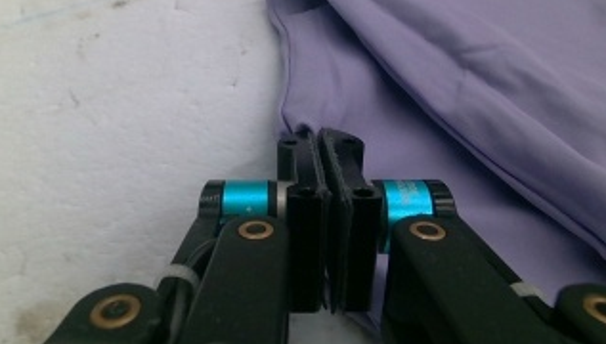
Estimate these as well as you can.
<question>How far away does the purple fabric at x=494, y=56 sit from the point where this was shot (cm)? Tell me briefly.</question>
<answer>Approximately 12.8 cm.</answer>
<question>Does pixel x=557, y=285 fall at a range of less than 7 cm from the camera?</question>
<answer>no</answer>
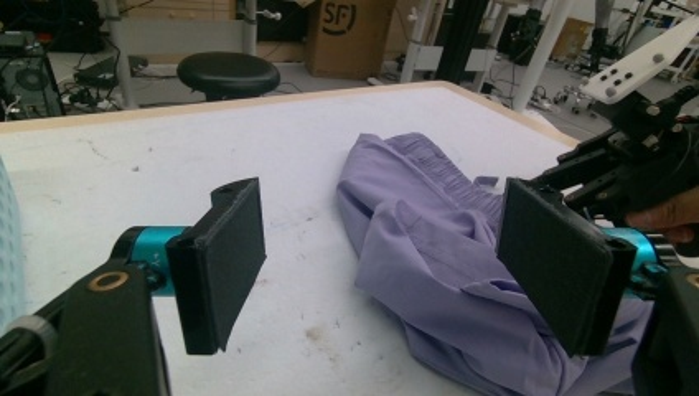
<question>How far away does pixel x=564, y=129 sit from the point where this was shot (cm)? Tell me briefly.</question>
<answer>Approximately 260.5 cm.</answer>
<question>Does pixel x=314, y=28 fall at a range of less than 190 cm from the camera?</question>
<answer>no</answer>
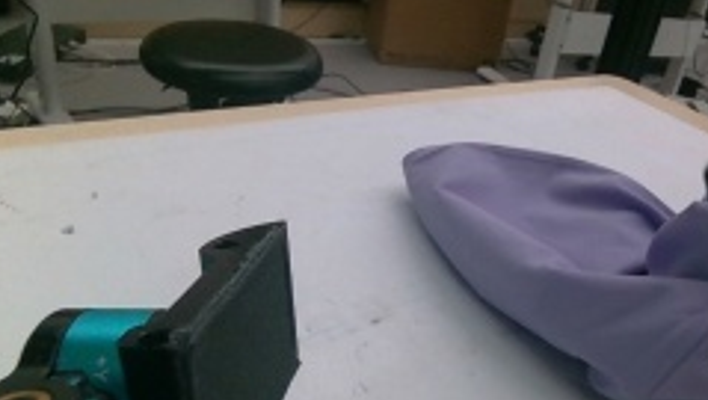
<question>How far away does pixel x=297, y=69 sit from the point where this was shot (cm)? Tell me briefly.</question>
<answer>Approximately 119.1 cm.</answer>
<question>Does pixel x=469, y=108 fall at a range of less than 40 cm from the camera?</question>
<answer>no</answer>
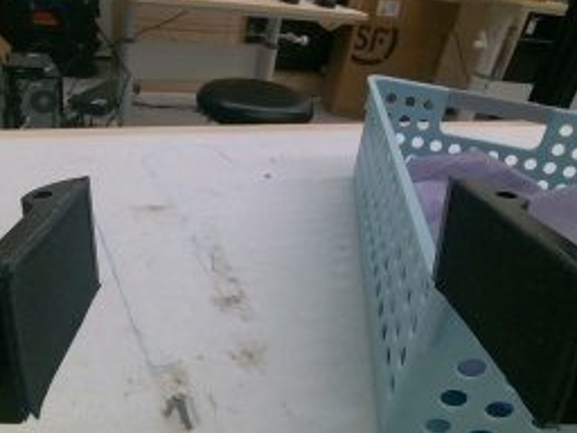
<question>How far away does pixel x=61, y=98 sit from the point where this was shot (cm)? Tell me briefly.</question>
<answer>Approximately 151.3 cm.</answer>
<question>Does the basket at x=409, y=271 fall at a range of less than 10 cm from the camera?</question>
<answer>no</answer>
